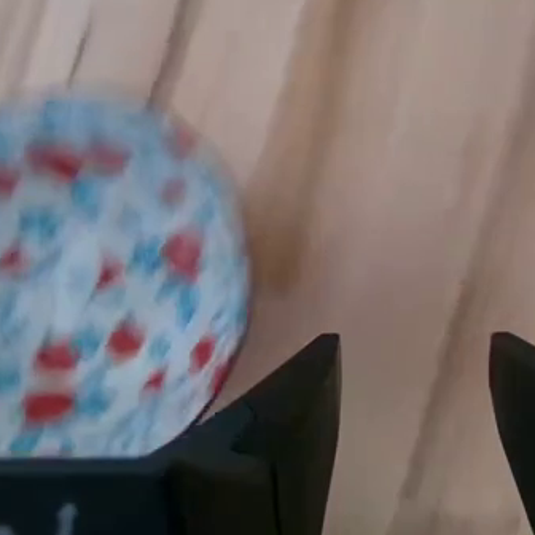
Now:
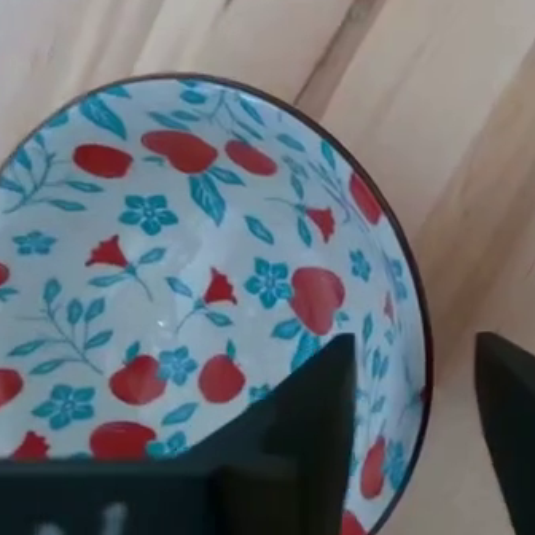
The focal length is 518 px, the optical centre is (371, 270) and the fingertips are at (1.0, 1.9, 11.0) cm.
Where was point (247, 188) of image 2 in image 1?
[121, 185]
